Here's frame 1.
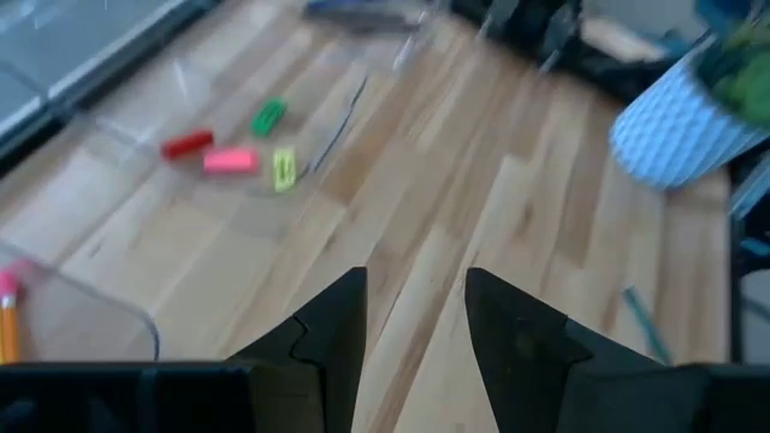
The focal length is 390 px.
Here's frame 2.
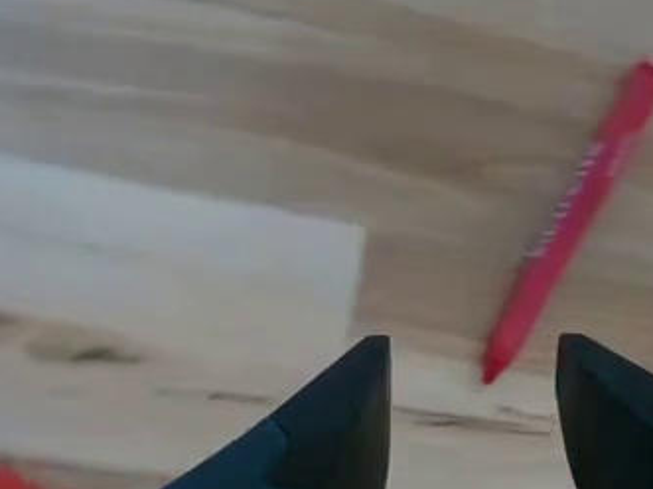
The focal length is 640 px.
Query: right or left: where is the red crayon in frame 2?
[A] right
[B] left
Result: A
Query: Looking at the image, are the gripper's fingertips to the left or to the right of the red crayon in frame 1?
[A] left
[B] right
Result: B
